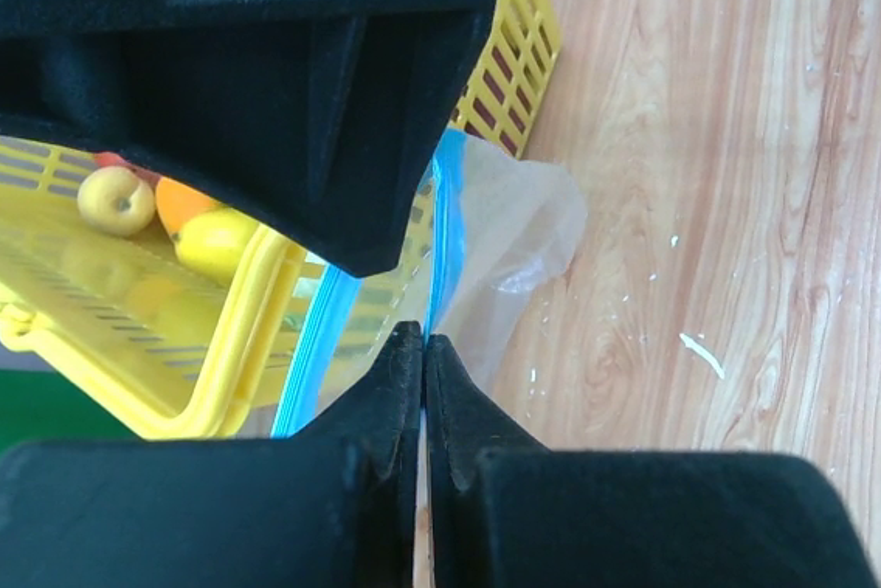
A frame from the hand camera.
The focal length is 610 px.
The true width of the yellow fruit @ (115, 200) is 62 mm.
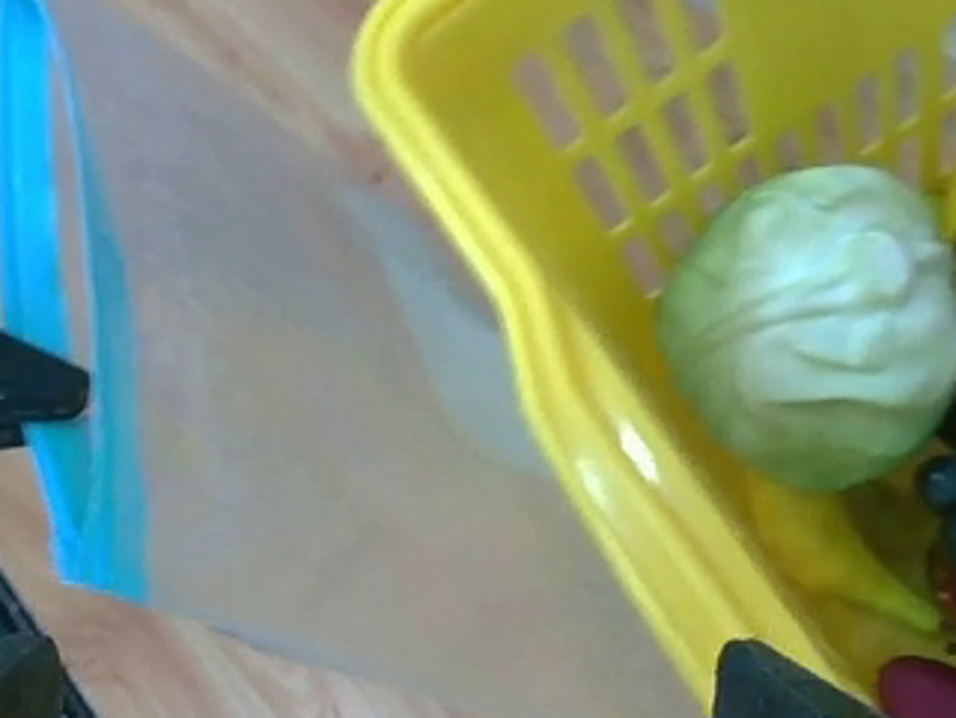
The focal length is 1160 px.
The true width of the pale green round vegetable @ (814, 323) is 83 mm.
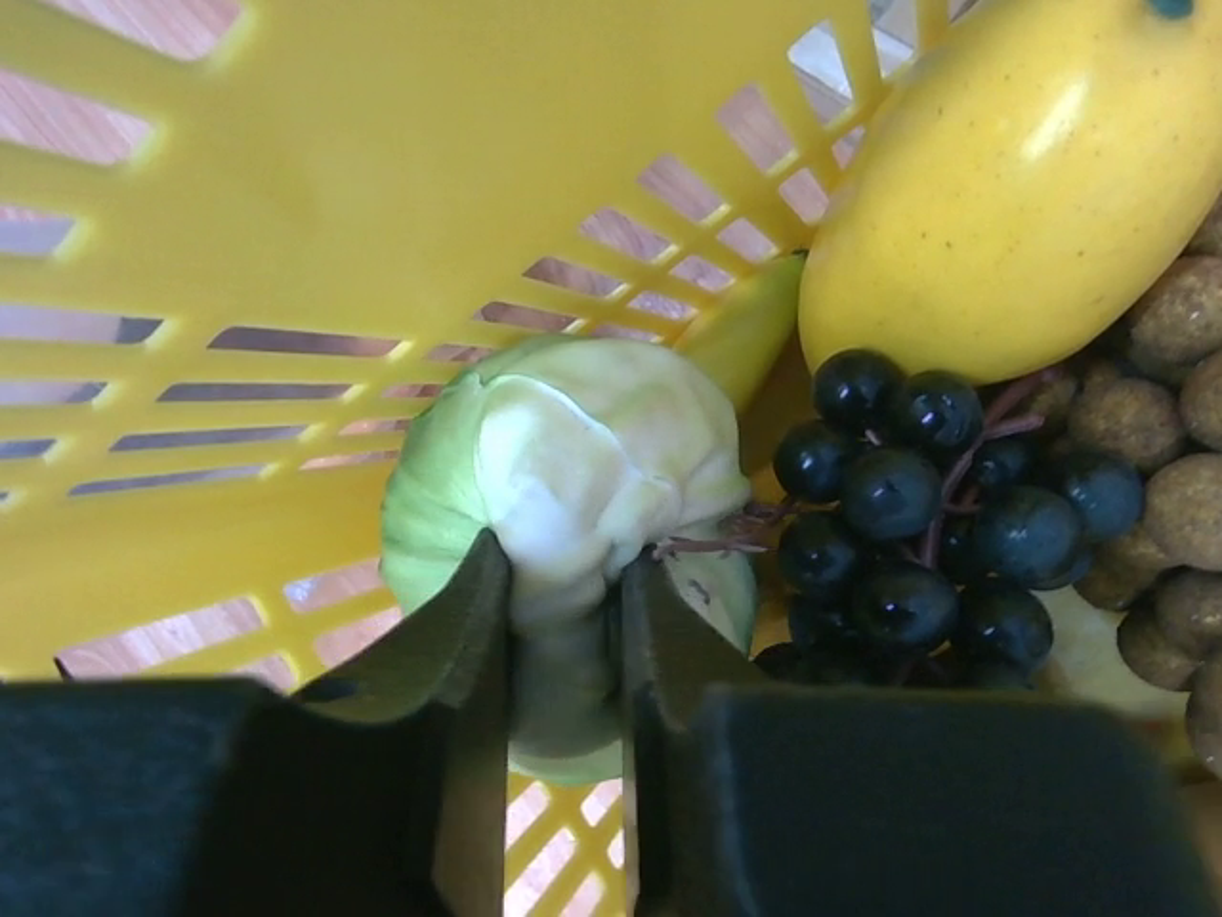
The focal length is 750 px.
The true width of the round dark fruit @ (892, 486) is 18 mm.
